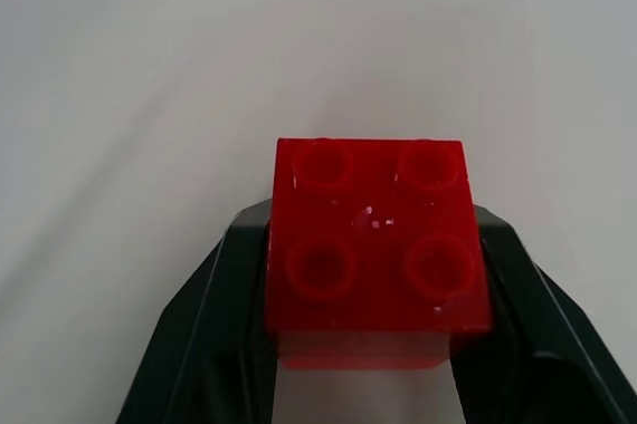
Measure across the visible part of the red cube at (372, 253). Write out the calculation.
Real span ≈ 3.2 cm
Edge pixels: (268, 253), (481, 253)
Span in pixels = 481 - 268 = 213 px
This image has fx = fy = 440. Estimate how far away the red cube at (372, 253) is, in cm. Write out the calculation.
Distance = focal length · real span / span in pixels = 440 · 3.2 / 213 = 6.6 cm
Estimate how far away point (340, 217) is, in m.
0.07
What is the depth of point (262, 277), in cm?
6.7
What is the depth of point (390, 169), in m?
0.07
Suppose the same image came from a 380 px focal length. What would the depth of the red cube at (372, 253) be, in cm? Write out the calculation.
Distance = focal length · real span / span in pixels = 380 · 3.2 / 213 = 5.7 cm
